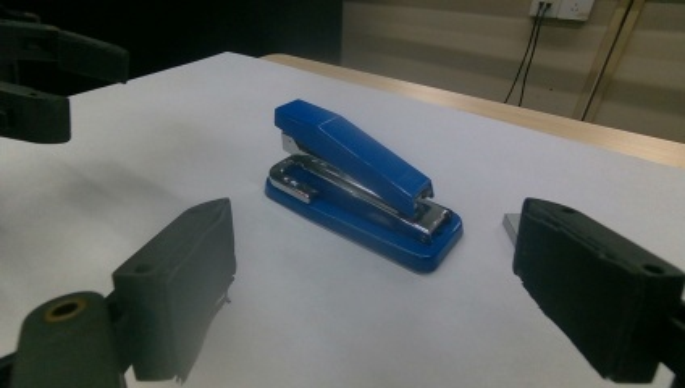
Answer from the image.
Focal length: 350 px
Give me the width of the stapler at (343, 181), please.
0.057m
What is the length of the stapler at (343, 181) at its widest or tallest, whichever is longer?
0.130m
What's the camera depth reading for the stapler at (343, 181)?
0.219m
